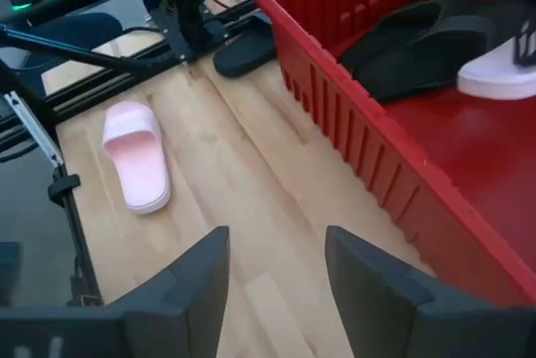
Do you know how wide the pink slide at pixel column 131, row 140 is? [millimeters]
roughly 93 millimeters

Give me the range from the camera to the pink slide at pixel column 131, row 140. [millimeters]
About 593 millimeters.

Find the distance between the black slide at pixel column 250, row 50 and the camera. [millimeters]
674 millimeters, roughly.

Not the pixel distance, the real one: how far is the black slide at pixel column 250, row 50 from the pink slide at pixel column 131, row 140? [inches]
Around 12.1 inches.

